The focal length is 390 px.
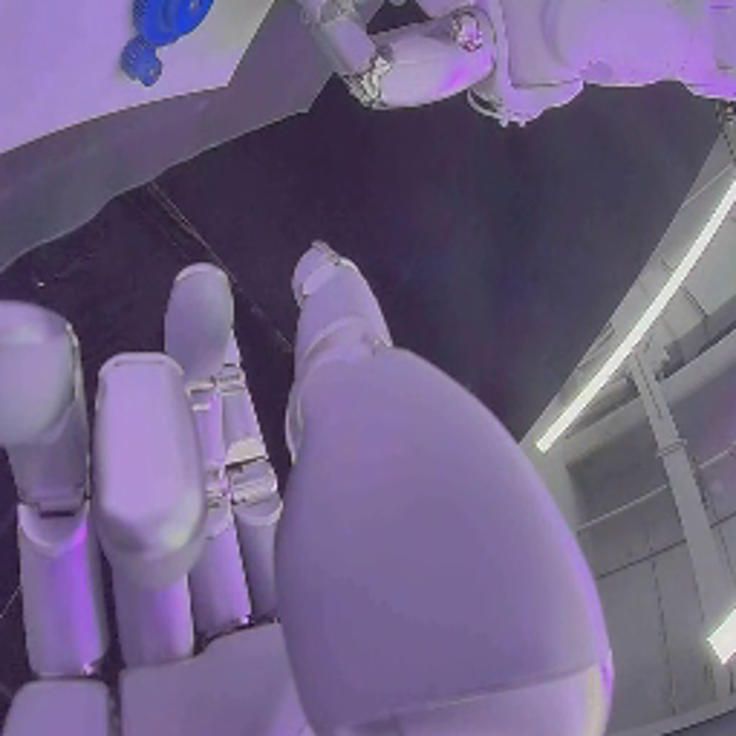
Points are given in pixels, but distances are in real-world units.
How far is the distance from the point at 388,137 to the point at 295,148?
0.201 metres

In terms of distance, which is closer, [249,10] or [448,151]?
[249,10]

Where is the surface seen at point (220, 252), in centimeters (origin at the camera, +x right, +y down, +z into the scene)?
(-35.9, -23.2, 90.3)

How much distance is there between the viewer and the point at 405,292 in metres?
0.957

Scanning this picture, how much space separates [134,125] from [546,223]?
87.3 cm

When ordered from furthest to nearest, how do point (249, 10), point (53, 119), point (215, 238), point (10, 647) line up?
point (215, 238)
point (10, 647)
point (249, 10)
point (53, 119)

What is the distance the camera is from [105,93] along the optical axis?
18.7 centimetres

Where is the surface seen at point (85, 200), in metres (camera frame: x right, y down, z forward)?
(-0.222, -0.111, 0.249)

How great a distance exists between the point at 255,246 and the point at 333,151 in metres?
0.264

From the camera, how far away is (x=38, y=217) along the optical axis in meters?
0.204

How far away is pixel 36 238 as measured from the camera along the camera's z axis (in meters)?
0.213

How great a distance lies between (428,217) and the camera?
34.23 inches

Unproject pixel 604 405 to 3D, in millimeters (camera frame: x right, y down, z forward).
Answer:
(1719, 202, 2561)

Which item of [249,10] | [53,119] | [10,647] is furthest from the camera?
[10,647]

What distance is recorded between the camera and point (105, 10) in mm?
140

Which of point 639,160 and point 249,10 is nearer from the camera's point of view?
point 249,10

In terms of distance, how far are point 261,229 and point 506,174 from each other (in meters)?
0.574

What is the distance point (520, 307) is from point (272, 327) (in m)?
0.636

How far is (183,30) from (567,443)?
125.56 inches

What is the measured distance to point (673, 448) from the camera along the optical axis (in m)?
1.784

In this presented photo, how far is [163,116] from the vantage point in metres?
0.281

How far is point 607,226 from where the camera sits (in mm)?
857

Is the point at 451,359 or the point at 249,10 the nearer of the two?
the point at 249,10
